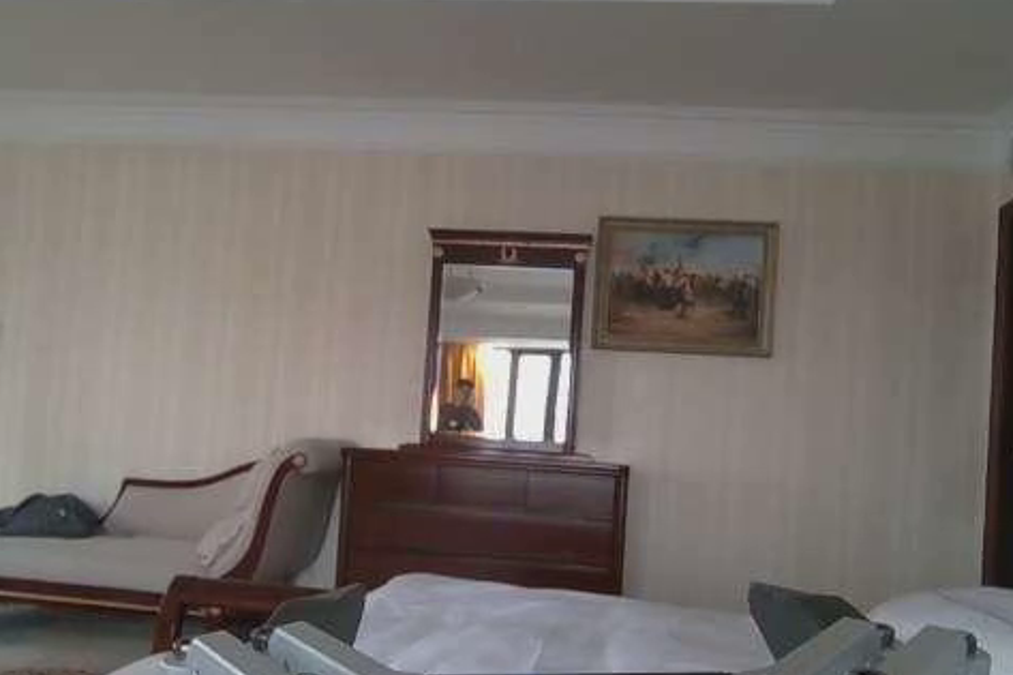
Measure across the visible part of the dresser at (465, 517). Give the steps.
Physical size ≈ 109.3 cm
Edge pixels: (341, 514), (623, 522)
Size in pixels = sqrt((623 - 341)^2 + (522 - 514)^2) = 282 px
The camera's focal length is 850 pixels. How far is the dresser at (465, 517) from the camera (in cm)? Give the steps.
Depth = focal length * physical size / size in pixels = 850 * 109.3 / 282 = 329.5 cm
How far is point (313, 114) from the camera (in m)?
3.792
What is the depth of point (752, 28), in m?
2.923
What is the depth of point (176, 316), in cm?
382.3
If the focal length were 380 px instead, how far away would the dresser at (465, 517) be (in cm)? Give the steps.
Depth = focal length * physical size / size in pixels = 380 * 109.3 / 282 = 147.3 cm
